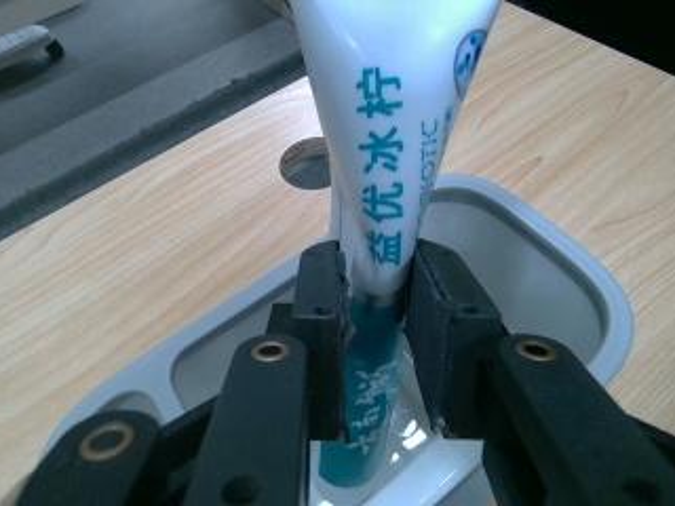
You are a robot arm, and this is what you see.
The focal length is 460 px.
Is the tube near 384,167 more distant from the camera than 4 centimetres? yes
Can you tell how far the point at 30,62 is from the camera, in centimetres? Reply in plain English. The point at 30,62 sits 146.3 centimetres from the camera.
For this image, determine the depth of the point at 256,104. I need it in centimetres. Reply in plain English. Looking through the camera, the point at 256,104 is about 35.3 centimetres away.
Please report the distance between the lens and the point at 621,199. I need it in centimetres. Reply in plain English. The distance between the lens and the point at 621,199 is 28.1 centimetres.
